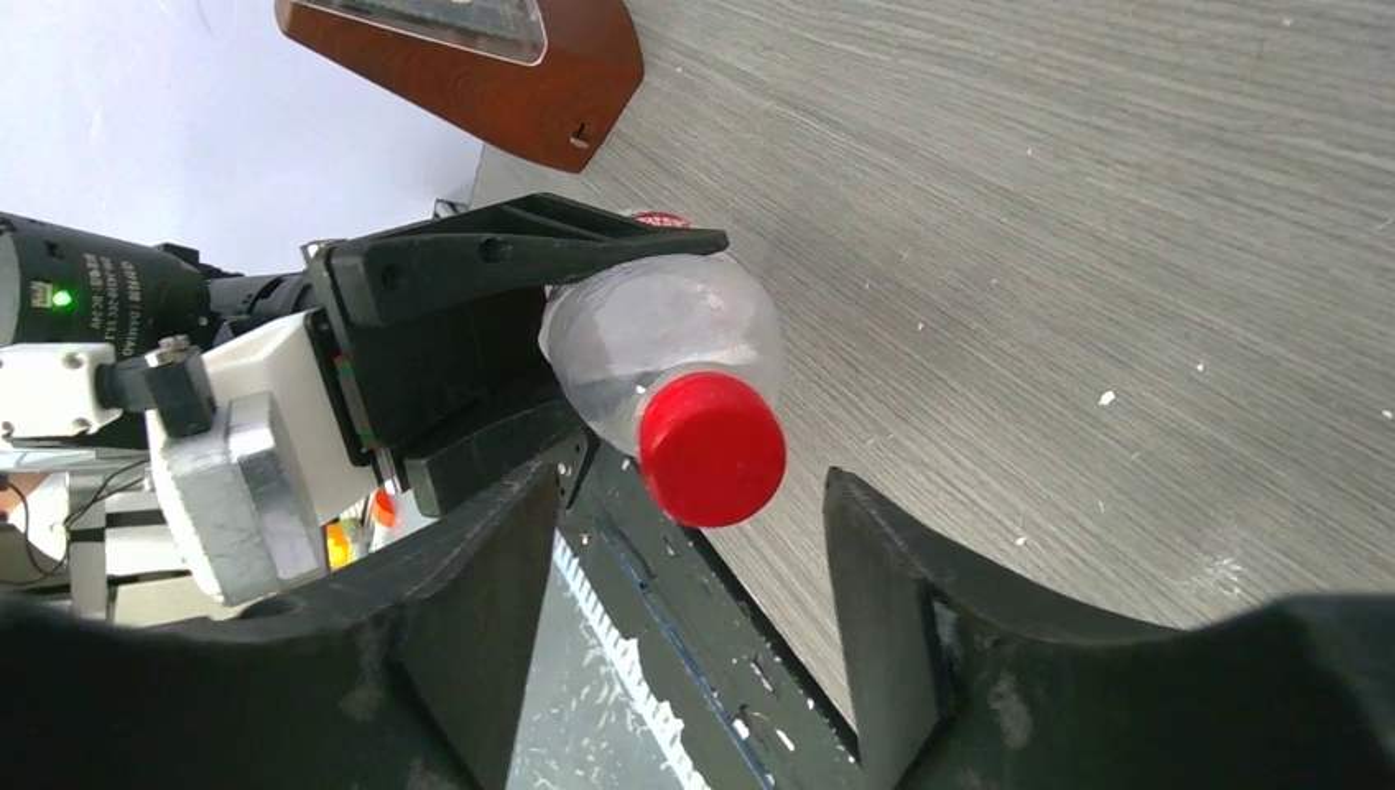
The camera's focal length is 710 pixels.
Q1. For my lab report, what is the width of the red cap in m?
A1. 0.031 m

